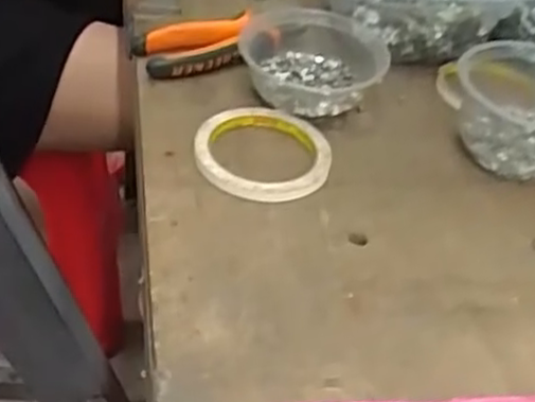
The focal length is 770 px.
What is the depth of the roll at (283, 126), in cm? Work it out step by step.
Endpoints: (194, 156), (332, 156)
Physical span ≈ 10.1 cm
Apparent span = 332 - 194 = 138 px
Depth = focal length * physical span / apparent span = 770 * 10.1 / 138 = 56.4 cm
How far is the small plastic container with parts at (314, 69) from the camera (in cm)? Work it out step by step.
Endpoints: (239, 52), (390, 53)
Physical span ≈ 12.2 cm
Apparent span = sqrt((390 - 239)^2 + (53 - 52)^2) = 151 px
Depth = focal length * physical span / apparent span = 770 * 12.2 / 151 = 62.2 cm
